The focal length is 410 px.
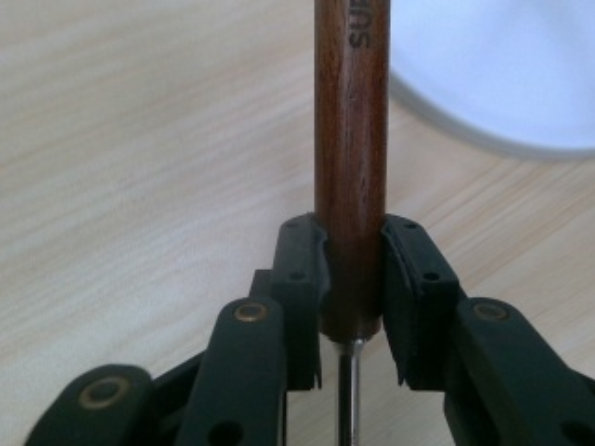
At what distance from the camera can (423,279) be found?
74mm

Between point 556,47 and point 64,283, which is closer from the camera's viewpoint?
point 64,283

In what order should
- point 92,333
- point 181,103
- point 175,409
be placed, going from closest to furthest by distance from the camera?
point 175,409 < point 92,333 < point 181,103

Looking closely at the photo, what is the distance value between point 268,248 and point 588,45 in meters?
0.182

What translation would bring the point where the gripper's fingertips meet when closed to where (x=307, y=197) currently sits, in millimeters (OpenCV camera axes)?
(-9, -18, 60)

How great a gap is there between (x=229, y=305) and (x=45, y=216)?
0.417 ft

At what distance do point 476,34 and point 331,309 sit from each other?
161 mm

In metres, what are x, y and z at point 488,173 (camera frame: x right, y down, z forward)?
(0.088, -0.023, 0.182)

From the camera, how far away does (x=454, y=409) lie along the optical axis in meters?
0.070

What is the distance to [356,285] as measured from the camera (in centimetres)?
9.2

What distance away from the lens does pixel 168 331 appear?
15.7cm

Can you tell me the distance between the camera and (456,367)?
71 mm

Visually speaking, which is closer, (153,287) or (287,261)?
(287,261)

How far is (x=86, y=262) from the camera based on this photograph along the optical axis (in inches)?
6.32

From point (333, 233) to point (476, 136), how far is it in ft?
0.393

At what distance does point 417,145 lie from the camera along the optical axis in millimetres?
182

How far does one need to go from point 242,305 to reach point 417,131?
14.0cm

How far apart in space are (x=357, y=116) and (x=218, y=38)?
0.421 ft

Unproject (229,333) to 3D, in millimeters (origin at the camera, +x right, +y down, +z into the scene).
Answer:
(-11, 18, 66)

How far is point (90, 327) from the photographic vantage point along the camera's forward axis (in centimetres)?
15.6

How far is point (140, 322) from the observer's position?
157 millimetres

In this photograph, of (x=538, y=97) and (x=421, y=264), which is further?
(x=538, y=97)

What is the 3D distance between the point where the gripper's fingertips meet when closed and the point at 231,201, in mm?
72

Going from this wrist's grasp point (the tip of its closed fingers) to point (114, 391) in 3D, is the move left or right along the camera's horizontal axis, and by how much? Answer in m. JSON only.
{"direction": "left", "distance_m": 0.040}

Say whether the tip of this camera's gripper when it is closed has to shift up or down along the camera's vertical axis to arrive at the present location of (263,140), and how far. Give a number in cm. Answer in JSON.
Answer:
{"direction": "up", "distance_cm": 4.4}

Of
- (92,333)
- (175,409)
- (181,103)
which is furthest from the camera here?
(181,103)

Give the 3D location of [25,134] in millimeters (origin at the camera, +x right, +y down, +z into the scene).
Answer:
(-113, -37, 170)
